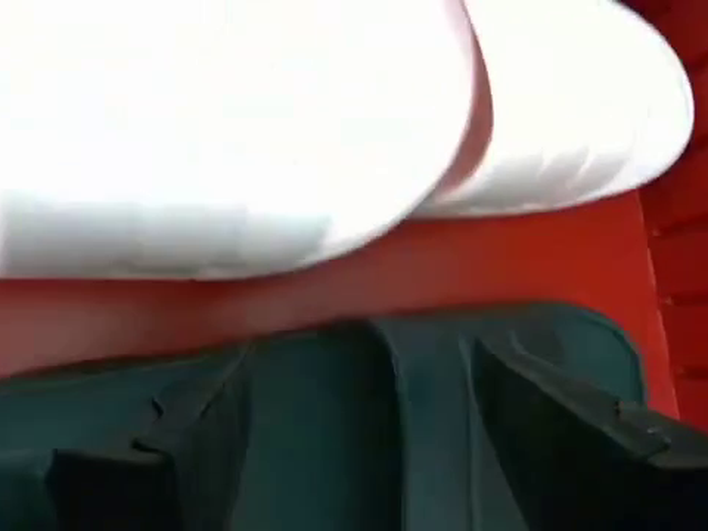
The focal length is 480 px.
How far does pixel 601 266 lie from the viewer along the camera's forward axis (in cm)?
20.3

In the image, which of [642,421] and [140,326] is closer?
[642,421]

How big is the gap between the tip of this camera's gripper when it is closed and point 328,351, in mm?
47

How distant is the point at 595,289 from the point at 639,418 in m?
0.14

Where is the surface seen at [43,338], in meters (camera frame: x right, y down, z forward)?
(-0.091, 0.021, 0.132)

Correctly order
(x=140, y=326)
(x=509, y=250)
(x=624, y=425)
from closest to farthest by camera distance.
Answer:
(x=624, y=425)
(x=140, y=326)
(x=509, y=250)

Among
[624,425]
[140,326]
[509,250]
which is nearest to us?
[624,425]

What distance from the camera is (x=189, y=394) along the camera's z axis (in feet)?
0.25

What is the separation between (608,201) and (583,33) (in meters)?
0.09

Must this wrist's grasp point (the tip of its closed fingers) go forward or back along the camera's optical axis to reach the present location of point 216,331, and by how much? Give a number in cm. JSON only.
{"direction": "forward", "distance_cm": 4.0}

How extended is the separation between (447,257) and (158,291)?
10.2cm

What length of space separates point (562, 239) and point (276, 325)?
120mm

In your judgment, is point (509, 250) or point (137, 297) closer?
point (137, 297)

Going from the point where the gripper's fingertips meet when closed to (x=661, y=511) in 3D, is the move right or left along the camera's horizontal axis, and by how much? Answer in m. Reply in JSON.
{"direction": "right", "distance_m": 0.031}

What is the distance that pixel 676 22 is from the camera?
196 mm

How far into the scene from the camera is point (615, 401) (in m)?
0.07

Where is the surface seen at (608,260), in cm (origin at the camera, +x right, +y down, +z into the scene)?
(10.5, -0.2, 20.5)

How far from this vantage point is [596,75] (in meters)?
0.15

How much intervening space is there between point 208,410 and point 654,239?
20.9 cm

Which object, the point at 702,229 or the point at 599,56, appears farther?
the point at 702,229

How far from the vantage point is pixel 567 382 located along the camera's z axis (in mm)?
81

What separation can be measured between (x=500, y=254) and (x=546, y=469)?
4.70 inches

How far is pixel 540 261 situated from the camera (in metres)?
0.19

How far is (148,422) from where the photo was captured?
2.59 inches

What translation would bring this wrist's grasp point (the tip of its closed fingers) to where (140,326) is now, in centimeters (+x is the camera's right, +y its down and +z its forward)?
(-6.8, -0.1, 3.2)

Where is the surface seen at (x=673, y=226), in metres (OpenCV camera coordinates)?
(0.132, -0.016, 0.206)

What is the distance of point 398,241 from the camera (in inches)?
6.88
